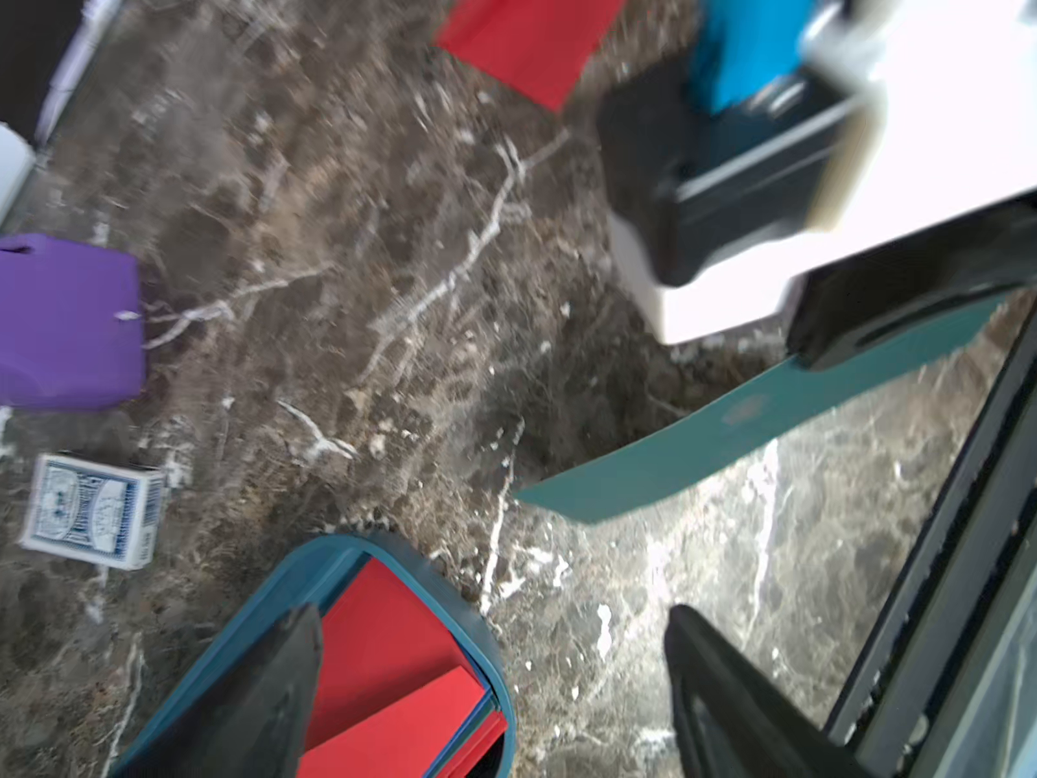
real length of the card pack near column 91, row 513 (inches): 3.8
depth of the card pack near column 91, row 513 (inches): 12.5
